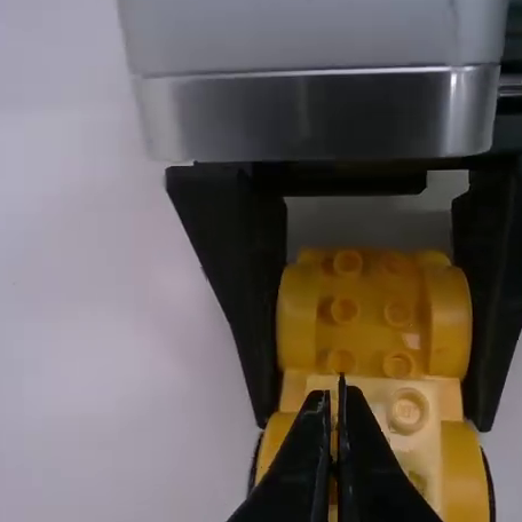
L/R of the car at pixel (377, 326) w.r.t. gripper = right
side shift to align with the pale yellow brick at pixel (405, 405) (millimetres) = right by 20
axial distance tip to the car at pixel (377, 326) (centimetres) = 3.7
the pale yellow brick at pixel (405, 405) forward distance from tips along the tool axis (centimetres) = 1.5
